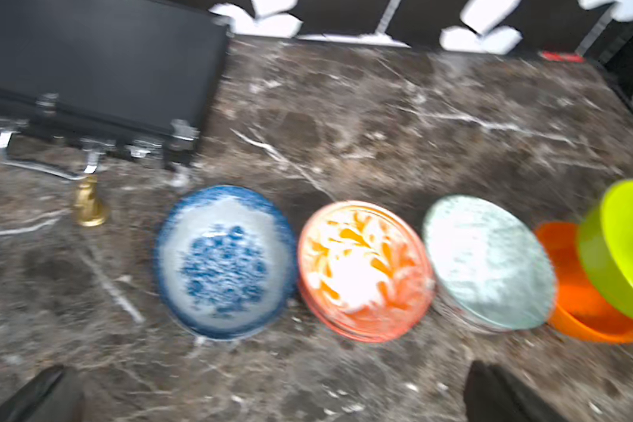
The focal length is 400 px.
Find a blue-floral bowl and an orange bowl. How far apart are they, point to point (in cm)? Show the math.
Blue-floral bowl: pixel (225, 242), depth ≈ 37.5 cm
Orange bowl: pixel (364, 264), depth ≈ 39.0 cm
Offset across the image ≈ 13.5 cm
Depth offset = 39.0 - 37.5 = 1.5 cm
Straight-line distance = √(offset across the image² + depth offset²) = √(13.5² + 1.5²) = 13.6 cm
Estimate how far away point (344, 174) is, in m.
0.49
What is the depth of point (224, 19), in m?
0.52
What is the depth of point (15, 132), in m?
0.43
